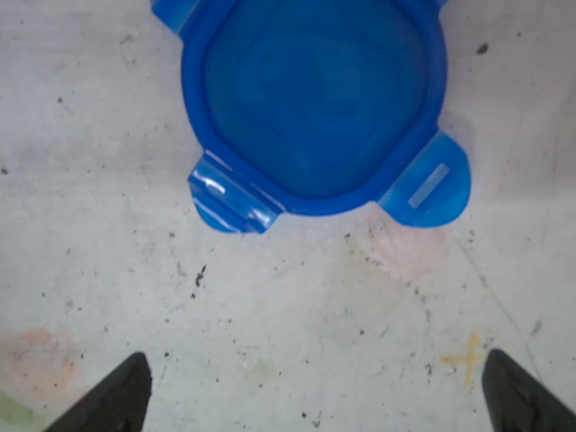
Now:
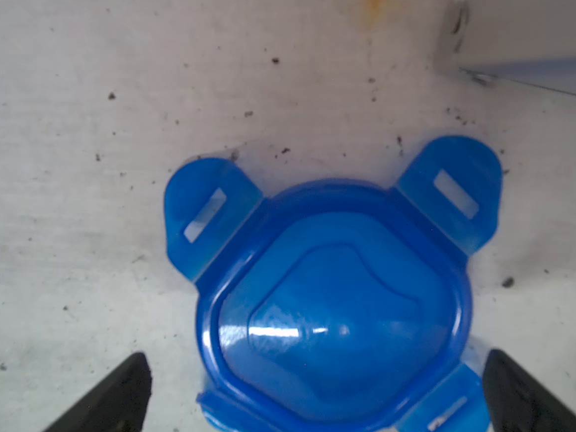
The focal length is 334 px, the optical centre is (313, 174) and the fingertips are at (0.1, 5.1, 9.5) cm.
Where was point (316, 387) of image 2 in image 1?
[300, 150]
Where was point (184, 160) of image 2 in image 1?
out of view
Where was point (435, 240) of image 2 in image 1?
out of view
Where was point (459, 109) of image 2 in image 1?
out of view
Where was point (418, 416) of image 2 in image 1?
[402, 188]
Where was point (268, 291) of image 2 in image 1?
[250, 41]
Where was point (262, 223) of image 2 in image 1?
out of view
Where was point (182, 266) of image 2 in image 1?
[166, 18]
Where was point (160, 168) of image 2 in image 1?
out of view
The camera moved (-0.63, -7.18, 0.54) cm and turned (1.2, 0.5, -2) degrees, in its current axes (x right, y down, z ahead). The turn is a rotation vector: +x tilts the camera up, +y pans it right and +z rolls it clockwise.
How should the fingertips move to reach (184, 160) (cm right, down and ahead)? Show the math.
In image 1: out of view, so can't triangulate
Depth by eye ≈ 10.6 cm
Right of the camera = (x − centre x) × depth / focal length = (184 − 313) × 10.6 / 334 = -4.1 cm
Down from the camera = (y − centre y) × depth / focal length = (160 − 174) × 10.6 / 334 = -0.4 cm
From the fingertips = (right, down, depth) − fingertips = (-4.1, -0.4, 10.6) − (0.1, 5.1, 9.5) = (-4.2, -5.5, 1.1) cm
Between the fingers? no
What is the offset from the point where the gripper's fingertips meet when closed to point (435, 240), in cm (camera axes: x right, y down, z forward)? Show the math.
In image 1: out of view, so can't triangulate
Depth by eye ≈ 10.3 cm
Right of the camera = (x − centre x) × depth / focal length = (435 − 313) × 10.3 / 334 = 3.8 cm
Down from the camera = (y − centre y) × depth / focal length = (240 − 174) × 10.3 / 334 = 2.0 cm
From the fingertips = (right, down, depth) − fingertips = (3.8, 2.0, 10.3) − (0.1, 5.1, 9.5) = (3.7, -3.1, 0.8) cm
Between the fingers? no
